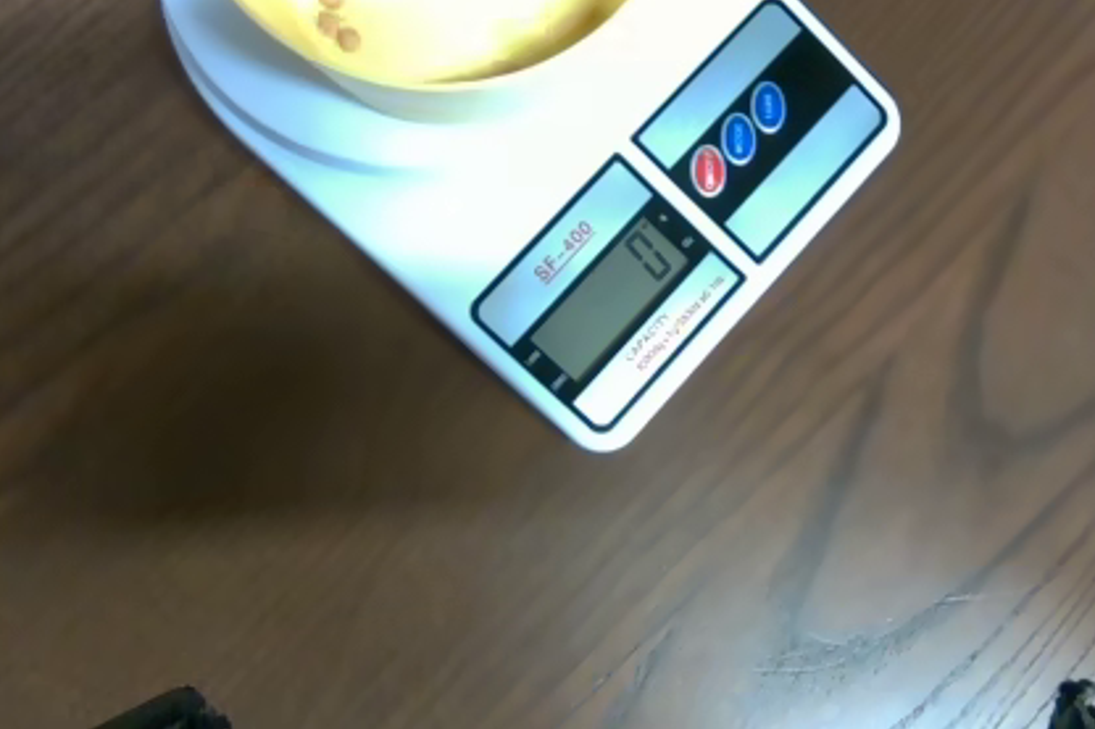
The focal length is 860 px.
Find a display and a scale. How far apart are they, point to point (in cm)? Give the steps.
Display: pixel (643, 264), depth ≈ 26.3 cm
Scale: pixel (590, 222), depth ≈ 26.0 cm
Difference in the image plane ≈ 2.0 cm
Depth difference = 26.3 − 26.0 = 0.3 cm
Total distance = √(difference in the image plane² + depth difference²) = √(2.0² + 0.3²) = 2.0 cm
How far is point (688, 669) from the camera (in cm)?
27.1
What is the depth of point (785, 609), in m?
0.28
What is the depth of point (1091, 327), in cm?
29.3
